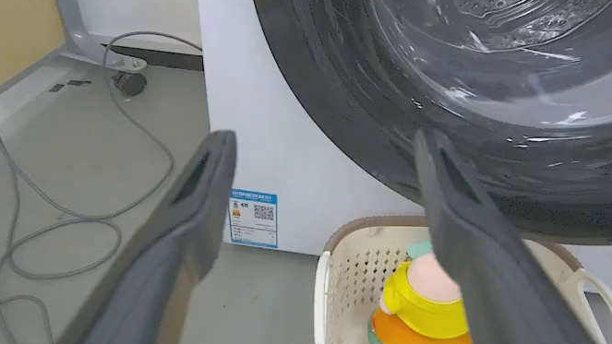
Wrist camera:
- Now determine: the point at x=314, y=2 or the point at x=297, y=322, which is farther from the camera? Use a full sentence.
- Of the point at x=314, y=2 and the point at x=297, y=322, the one sitting further away is the point at x=297, y=322.
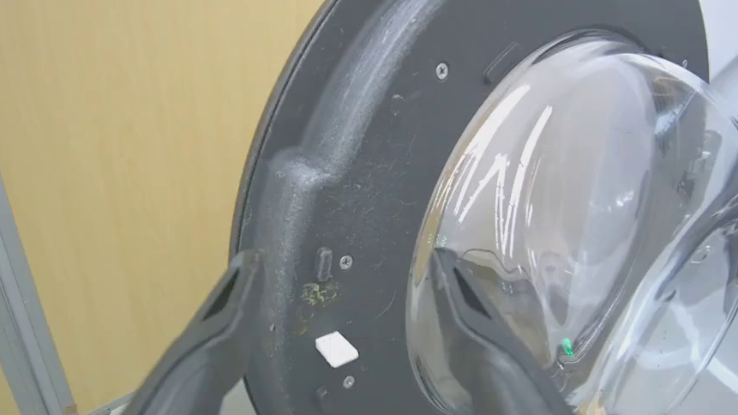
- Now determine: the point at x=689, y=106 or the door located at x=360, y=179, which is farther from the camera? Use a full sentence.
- Of the point at x=689, y=106 and the door located at x=360, y=179, the one sitting further away is the point at x=689, y=106.
